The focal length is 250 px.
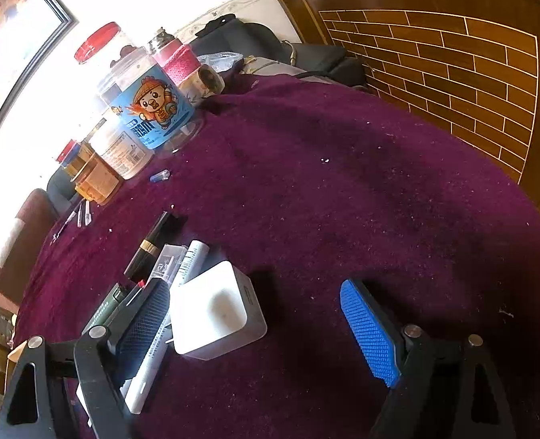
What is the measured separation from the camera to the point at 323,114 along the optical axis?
18.0cm

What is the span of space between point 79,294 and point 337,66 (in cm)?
107.8

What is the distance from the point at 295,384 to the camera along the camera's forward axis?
4.05 inches

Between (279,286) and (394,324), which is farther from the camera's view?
(279,286)

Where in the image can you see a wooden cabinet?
(446,62)

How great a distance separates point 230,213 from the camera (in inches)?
7.90

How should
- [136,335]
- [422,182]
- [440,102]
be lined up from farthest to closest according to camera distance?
[440,102] > [422,182] > [136,335]

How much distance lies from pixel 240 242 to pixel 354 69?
0.99 m

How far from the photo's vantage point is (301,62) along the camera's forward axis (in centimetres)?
93.6

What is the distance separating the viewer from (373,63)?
0.77 m

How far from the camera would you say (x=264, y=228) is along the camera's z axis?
174 mm

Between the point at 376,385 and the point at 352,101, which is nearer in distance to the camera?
the point at 376,385

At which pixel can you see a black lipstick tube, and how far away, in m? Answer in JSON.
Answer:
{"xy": [147, 246], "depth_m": 0.203}

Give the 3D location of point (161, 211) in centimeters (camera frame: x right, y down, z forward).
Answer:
(-12.1, -0.8, 25.8)

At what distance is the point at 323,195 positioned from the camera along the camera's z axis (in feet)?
0.55

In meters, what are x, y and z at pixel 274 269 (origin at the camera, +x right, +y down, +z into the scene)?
(0.003, 0.031, 0.150)

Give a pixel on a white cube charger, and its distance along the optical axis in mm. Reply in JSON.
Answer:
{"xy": [218, 311], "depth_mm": 123}

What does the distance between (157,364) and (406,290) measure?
0.16 m

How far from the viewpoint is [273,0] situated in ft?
3.79

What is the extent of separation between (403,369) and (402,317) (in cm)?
4.8
